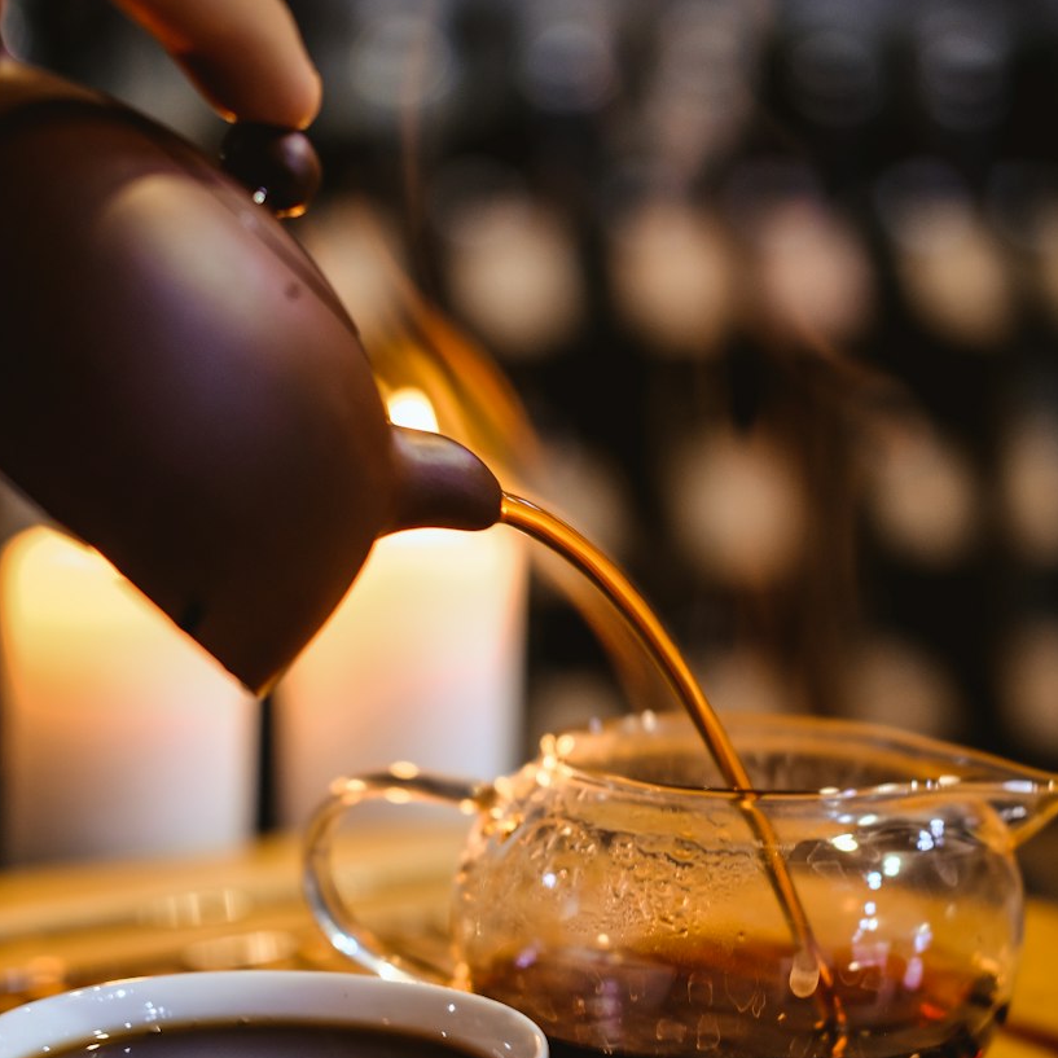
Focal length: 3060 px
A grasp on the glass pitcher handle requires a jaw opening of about 3 cm.
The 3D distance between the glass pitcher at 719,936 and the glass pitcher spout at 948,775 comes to 6 cm.
